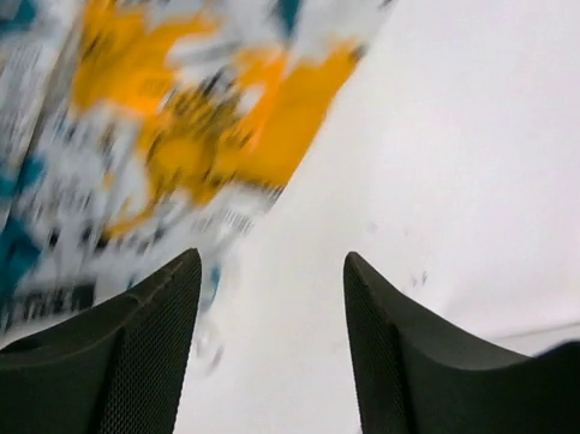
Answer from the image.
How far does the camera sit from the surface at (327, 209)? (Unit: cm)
35.8 centimeters.

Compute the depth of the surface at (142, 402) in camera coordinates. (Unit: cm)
9.1 centimeters.

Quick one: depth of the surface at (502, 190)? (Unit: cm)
41.9 centimeters.

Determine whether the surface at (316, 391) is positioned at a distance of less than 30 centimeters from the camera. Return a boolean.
False

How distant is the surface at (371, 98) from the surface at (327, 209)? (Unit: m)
0.088 meters.

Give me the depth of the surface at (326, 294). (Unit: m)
0.397 meters.

